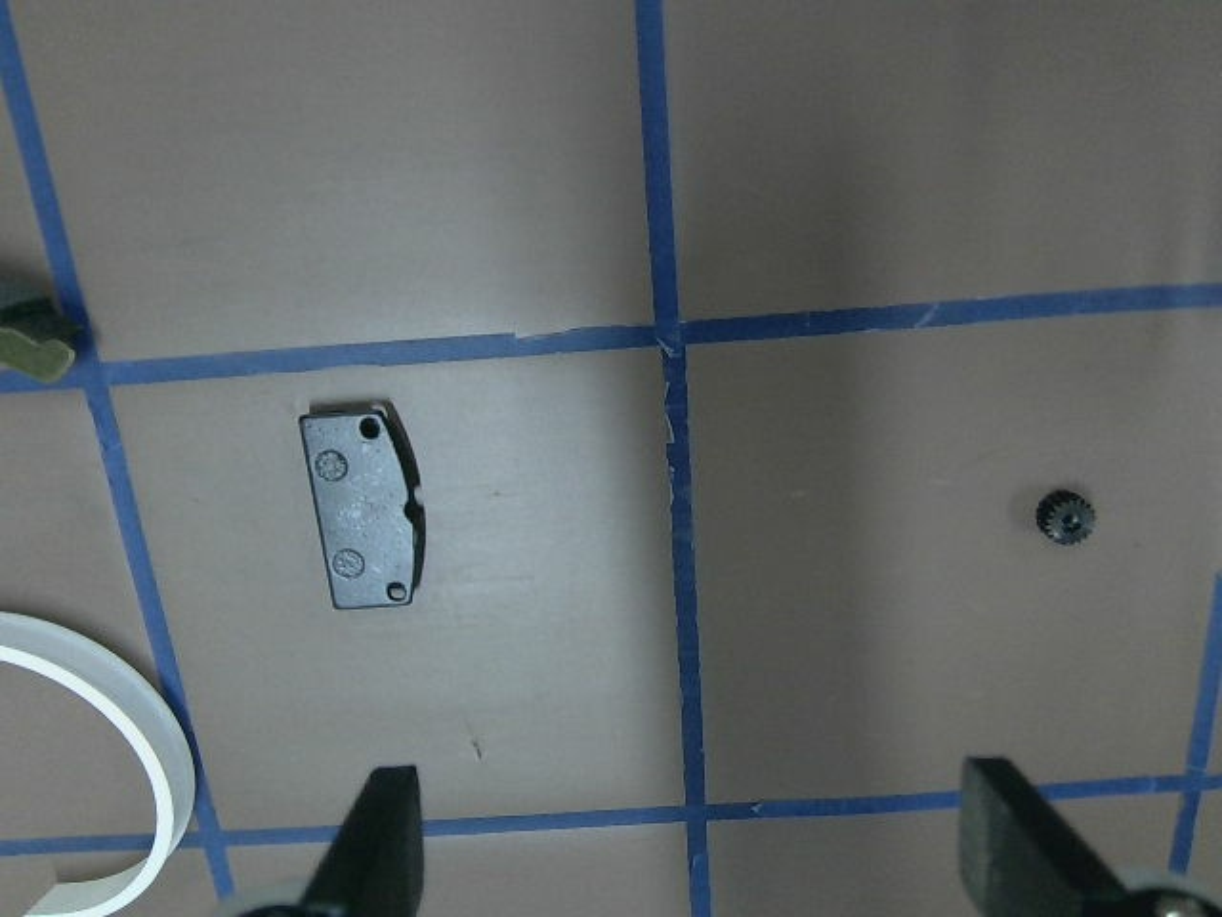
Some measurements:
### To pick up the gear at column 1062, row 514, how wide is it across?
About 0.025 m across.

